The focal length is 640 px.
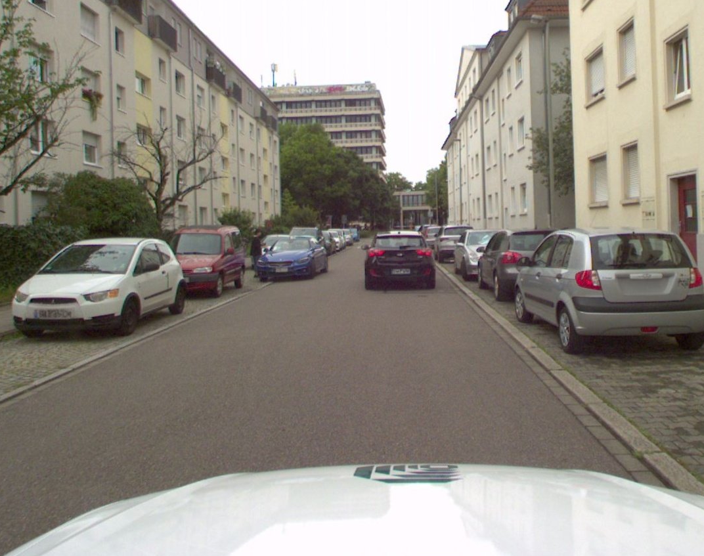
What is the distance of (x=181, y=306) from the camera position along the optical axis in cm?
1314

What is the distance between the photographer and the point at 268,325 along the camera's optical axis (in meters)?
10.6

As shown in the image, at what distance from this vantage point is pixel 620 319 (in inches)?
275

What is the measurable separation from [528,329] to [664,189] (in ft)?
24.4

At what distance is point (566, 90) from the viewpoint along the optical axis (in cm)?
2443

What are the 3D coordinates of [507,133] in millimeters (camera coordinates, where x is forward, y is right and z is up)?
(33000, 8381, 7624)

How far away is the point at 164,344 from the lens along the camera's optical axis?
9473 millimetres

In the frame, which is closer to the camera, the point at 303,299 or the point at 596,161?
the point at 303,299

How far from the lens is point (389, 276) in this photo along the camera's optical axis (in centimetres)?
1486

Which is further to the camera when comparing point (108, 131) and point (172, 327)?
point (108, 131)

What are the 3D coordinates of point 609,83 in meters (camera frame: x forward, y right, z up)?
(16.93, 7.24, 5.36)

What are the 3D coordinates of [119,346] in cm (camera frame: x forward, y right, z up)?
(946, -326, -94)

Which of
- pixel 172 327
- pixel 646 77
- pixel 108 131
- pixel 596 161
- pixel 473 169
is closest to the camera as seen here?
pixel 172 327

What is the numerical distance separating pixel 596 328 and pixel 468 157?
148 feet

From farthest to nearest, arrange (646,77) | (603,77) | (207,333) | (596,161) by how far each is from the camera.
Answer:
(596,161) → (603,77) → (646,77) → (207,333)

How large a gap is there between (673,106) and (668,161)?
1.23 metres

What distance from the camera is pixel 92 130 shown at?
28598 millimetres

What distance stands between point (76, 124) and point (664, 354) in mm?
26049

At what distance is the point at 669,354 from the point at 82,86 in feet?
39.8

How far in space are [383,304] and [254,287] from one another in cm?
683

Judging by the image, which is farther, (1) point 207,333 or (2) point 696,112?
(2) point 696,112

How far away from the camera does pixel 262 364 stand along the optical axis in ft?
24.8

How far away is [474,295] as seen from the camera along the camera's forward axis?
550 inches
